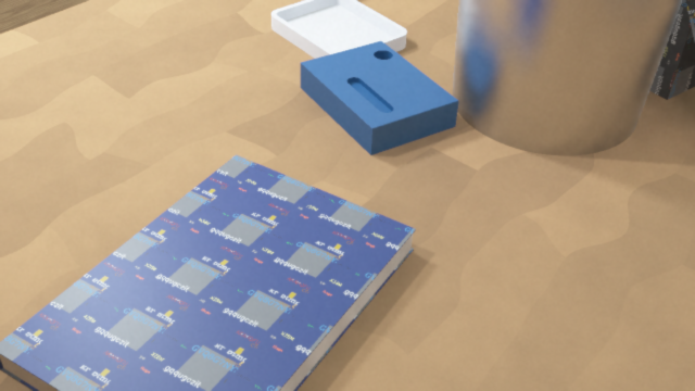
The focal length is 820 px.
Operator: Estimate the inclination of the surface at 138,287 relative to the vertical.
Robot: 90 deg
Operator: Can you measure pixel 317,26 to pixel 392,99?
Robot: 20.3 cm
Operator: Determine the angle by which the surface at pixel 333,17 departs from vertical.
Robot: 90 deg
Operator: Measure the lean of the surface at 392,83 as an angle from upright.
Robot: 90 deg
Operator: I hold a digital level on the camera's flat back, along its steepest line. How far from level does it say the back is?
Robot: 51 deg
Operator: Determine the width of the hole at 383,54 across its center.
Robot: 1.9 cm
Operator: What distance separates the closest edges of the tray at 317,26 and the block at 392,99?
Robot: 0.7 cm
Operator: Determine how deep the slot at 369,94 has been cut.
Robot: 0.5 cm
